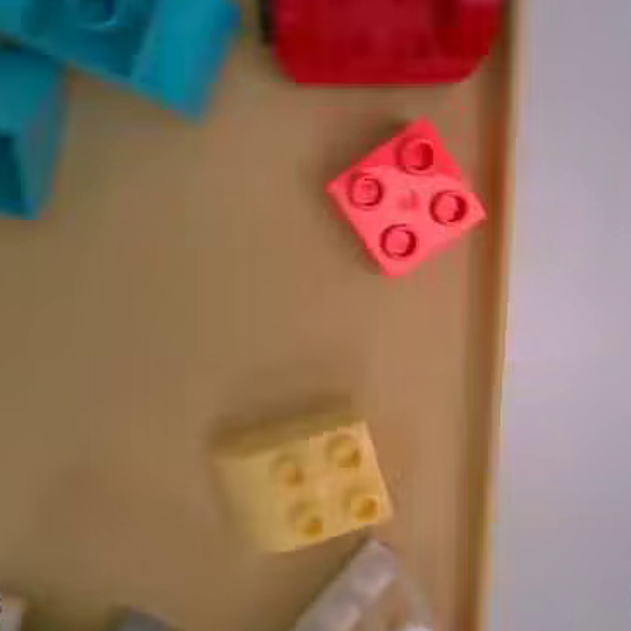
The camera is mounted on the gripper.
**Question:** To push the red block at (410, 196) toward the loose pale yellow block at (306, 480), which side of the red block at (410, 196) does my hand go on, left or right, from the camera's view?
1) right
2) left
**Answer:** 1

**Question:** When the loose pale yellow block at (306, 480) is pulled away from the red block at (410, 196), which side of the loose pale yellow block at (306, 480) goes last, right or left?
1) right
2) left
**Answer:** 1

